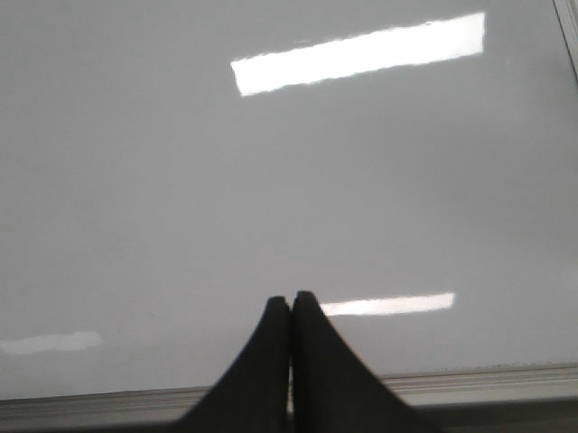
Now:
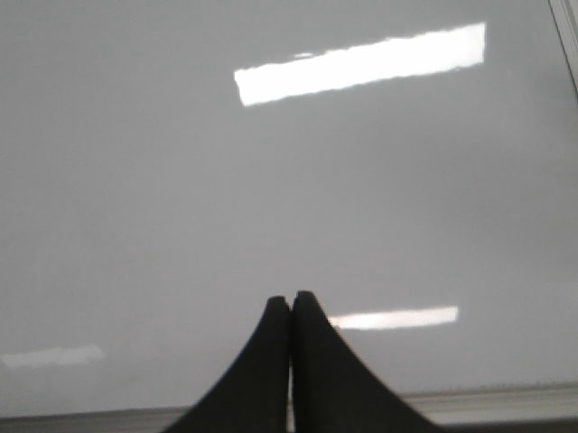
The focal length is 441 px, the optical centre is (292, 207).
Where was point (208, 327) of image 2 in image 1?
[206, 312]
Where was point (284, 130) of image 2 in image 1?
[284, 118]
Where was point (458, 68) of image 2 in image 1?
[459, 56]
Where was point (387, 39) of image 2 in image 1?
[388, 27]
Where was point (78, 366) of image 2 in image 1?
[77, 350]
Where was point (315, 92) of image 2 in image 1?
[315, 80]
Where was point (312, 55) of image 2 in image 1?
[309, 42]
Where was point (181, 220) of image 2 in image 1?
[180, 207]
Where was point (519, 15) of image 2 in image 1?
[519, 4]
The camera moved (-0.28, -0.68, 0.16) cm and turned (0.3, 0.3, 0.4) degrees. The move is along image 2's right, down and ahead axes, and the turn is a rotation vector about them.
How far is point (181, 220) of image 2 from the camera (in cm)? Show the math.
Same point in image 1: (180, 207)
Lens distortion: small
Corrected for the turn = (180, 207) rotated by (-0.3, -0.3, -0.4) degrees = (178, 210)
Disparity in y = 210 - 220 = -10 px
Pixels from centre = 210 - 207 = 3 px
Depth = (focal length × move down - pixels from centre × move ahead) / disparity = (441 × (-0.68) - 3 × 0.16) / (-10) = (-299.88 - 0.48) / (-10) = -300.36 / (-10) = 30.0 cm
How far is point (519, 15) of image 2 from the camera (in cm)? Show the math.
Same point in image 1: (519, 4)
Lens distortion: small
Corrected for the turn = (519, 4) rotated by (-0.3, -0.3, -0.4) degrees = (514, 6)
Disparity in y = 6 - 15 = -9 px, too small to triangulate
Estimated depth ≈ 30.1 cm
